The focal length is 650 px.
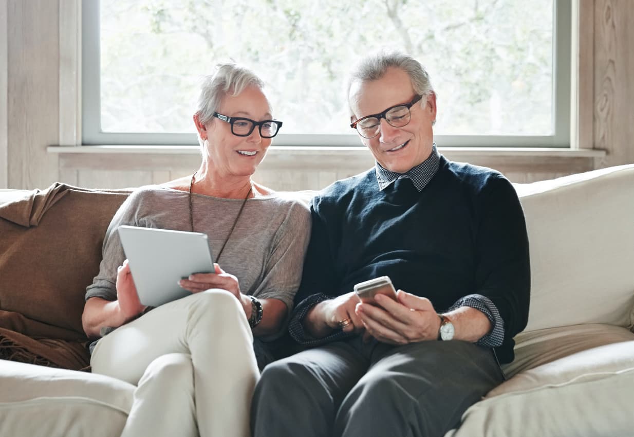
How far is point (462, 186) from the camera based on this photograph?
1.67 meters

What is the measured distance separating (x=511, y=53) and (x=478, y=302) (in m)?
1.55

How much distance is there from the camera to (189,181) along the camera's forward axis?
191 centimetres

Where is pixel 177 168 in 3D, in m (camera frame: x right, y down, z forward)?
(-0.56, -0.20, 2.60)

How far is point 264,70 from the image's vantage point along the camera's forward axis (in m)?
2.67

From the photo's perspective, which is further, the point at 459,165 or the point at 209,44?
the point at 209,44

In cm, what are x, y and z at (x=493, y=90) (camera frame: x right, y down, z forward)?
(73, -53, 267)

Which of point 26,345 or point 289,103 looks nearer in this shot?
point 26,345

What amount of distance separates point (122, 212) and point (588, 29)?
193 cm

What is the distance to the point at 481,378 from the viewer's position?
1360mm

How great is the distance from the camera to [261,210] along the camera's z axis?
1.81 meters

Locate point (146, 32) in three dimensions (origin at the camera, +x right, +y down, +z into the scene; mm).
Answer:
(-704, -768, 2674)

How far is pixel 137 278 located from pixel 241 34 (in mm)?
1511

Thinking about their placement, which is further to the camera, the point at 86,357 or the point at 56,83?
the point at 56,83

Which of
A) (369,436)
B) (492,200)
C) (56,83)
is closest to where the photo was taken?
(369,436)

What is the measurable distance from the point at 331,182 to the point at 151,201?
94 centimetres

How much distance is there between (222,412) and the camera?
1222 millimetres

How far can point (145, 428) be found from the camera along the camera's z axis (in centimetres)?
119

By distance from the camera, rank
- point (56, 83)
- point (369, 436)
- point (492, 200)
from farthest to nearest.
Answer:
point (56, 83) > point (492, 200) > point (369, 436)

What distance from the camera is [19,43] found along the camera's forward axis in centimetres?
259

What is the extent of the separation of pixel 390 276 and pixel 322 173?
106cm

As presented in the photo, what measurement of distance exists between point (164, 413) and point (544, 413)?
720 mm

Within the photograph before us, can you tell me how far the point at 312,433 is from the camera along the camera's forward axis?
120cm
